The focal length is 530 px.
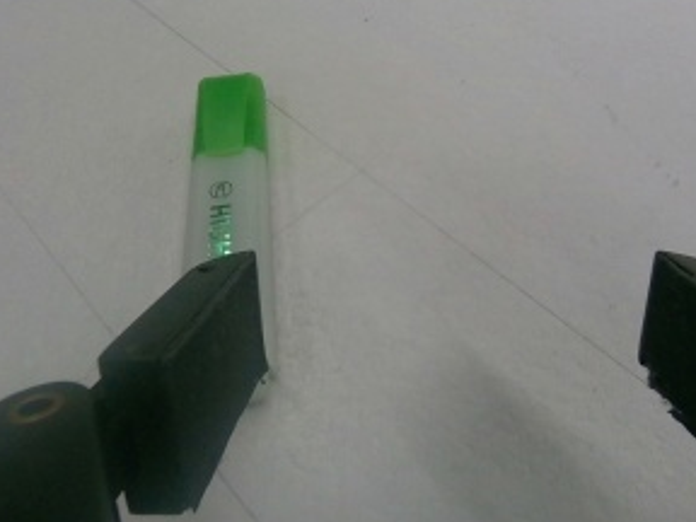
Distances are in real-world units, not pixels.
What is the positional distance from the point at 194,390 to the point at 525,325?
0.105 m

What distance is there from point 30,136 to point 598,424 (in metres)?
0.219

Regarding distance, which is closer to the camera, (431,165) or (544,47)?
(431,165)

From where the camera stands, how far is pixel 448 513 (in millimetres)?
126

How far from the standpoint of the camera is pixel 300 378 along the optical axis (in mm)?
148

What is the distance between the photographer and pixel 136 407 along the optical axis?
0.226 feet

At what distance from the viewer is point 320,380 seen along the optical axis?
147 millimetres

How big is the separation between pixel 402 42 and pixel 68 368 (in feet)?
0.569

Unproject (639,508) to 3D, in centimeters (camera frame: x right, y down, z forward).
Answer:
(7.1, 6.1, 12.2)

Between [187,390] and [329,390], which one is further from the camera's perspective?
[329,390]

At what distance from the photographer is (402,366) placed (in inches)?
5.78

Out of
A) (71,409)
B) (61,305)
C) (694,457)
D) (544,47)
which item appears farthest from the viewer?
(544,47)

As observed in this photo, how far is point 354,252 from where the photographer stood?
16.8 cm

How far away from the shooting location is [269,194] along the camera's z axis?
18.3 centimetres

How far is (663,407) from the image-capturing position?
0.438ft

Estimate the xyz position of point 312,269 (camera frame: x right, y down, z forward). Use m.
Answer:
(-0.010, 0.003, 0.166)

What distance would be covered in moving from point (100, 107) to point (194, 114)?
3.8 centimetres

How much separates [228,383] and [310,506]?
62mm

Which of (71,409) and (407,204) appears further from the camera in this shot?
(407,204)

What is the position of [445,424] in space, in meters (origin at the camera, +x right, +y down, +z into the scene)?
(0.026, 0.043, 0.137)

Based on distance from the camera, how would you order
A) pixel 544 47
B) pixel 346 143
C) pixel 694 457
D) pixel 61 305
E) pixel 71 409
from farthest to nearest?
1. pixel 544 47
2. pixel 346 143
3. pixel 61 305
4. pixel 694 457
5. pixel 71 409

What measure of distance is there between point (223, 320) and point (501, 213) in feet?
0.377

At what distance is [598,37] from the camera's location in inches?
8.50
